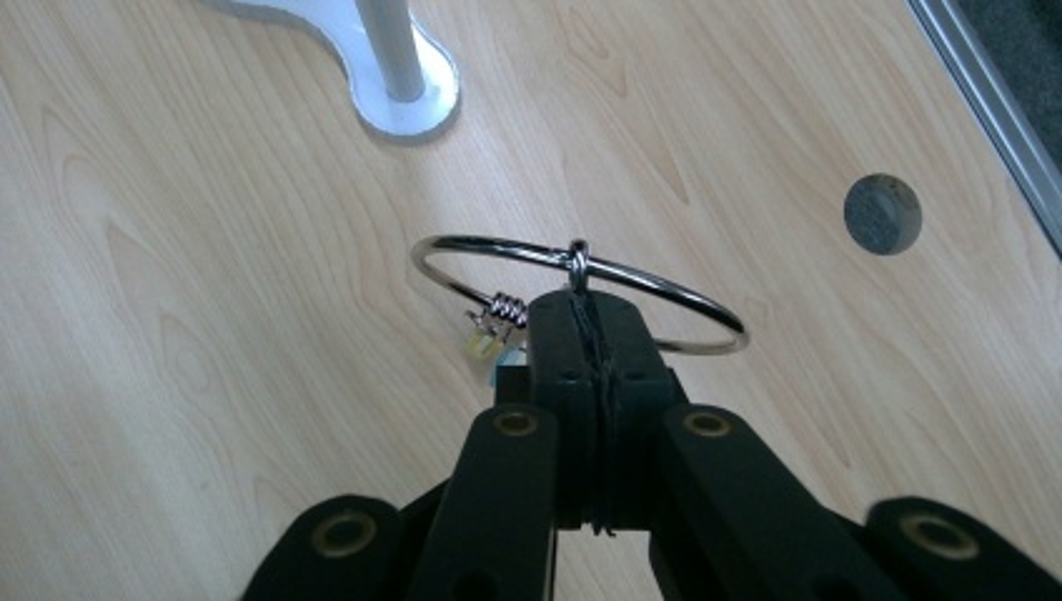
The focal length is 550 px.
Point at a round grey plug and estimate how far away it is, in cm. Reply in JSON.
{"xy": [880, 214], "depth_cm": 32.2}
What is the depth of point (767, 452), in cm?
6.7
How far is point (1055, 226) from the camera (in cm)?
100.1
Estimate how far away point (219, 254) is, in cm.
28.5
